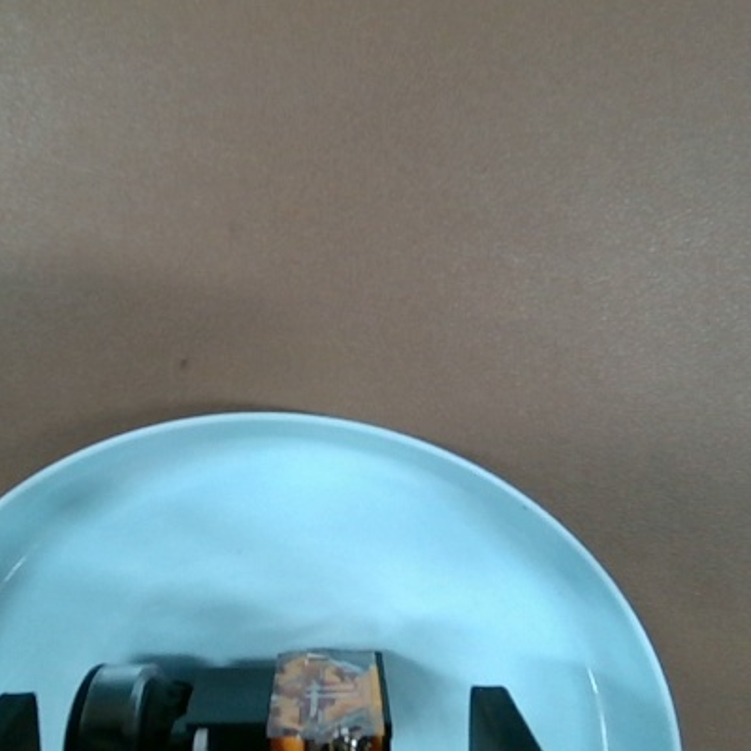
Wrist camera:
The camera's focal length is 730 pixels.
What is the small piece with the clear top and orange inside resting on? It is on the pale round plate.
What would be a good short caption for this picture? Pale plate holding small parts
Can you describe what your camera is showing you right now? I see a brown surface filling the upper part of the view, with a pale, glossy round dish in the lower part. Near the bottom edge there is a black object with a rounded part on the left, and a boxy piece with a clear top and orange inside. Dark tips, probably my gripper's, show at the bottom.
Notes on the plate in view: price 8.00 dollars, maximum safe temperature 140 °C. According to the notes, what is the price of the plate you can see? The plate's price is 8.00 dollars.
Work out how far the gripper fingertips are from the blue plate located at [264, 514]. ~4.3 cm
